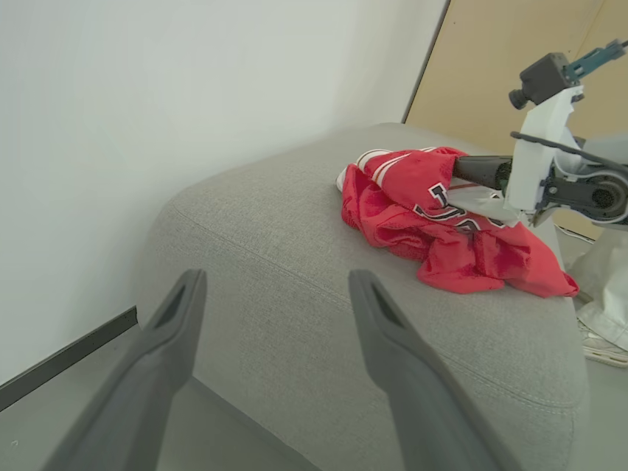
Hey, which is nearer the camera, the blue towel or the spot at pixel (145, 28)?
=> I can't tell, because I don't see any blue towel.
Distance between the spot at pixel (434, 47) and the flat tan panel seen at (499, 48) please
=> 24.6 cm.
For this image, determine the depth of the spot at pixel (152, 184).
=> 54.7 cm.
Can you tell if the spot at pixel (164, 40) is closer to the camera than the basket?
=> I'd need a view that shows the basket, and this one doesn't.
